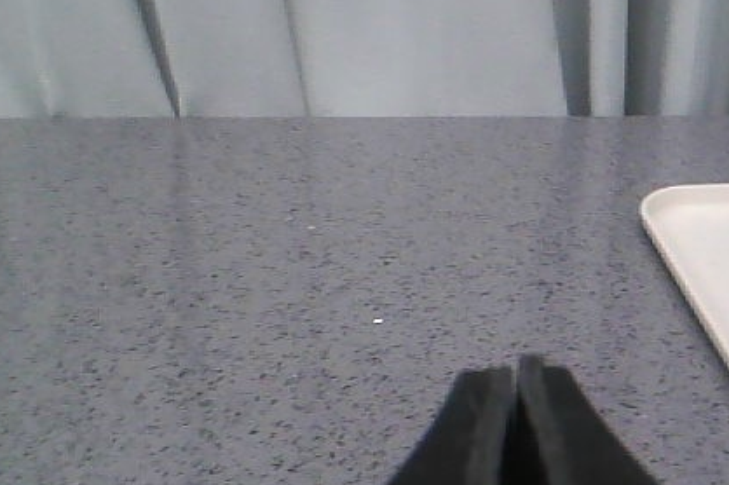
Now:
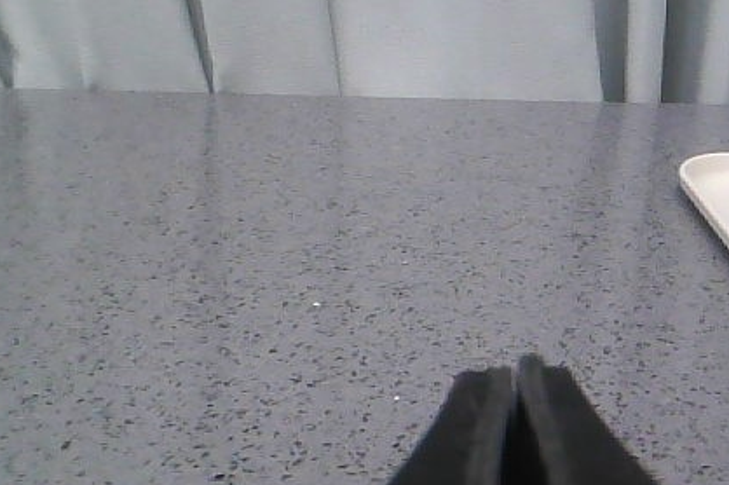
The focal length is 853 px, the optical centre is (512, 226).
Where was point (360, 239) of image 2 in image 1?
[332, 294]
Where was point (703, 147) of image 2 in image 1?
[665, 171]
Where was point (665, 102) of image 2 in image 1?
[628, 114]
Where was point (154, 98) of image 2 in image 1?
[118, 123]
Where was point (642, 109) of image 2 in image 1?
[606, 124]
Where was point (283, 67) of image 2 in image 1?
[248, 87]
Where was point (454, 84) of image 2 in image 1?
[420, 100]
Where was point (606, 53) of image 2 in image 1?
[570, 65]
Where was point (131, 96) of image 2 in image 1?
[95, 121]
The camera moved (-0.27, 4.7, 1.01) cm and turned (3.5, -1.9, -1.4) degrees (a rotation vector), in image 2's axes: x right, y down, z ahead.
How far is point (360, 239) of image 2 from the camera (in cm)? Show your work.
Match in image 1: (332, 294)
Lens distortion: small
With the camera's turn undone = (332, 294) rotated by (-3.5, 1.9, 1.4) degrees = (358, 342)
Disparity in y = 342 - 239 = 103 px
Pixels from centre = 342 - 226 = 116 px
Depth = (focal length * move down - pixels from centre * move ahead) / disparity = (853 * 4.7 - 116 * 1.01) / 103 = (4009.1 - 117.16) / 103 = 3891.94 / 103 = 37.8 cm
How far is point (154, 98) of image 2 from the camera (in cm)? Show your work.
Match in image 1: (118, 123)
Lens distortion: small
With the camera's turn undone = (118, 123) rotated by (-3.5, 1.9, 1.4) degrees = (156, 168)
Disparity in y = 168 - 98 = 70 px
Pixels from centre = 168 - 226 = -58 px
Depth = (focal length * move down - pixels from centre * move ahead) / disparity = (853 * 4.7 - (-58) * 1.01) / 70 = (4009.1 - (-58.58)) / 70 = 4067.68 / 70 = 58.1 cm
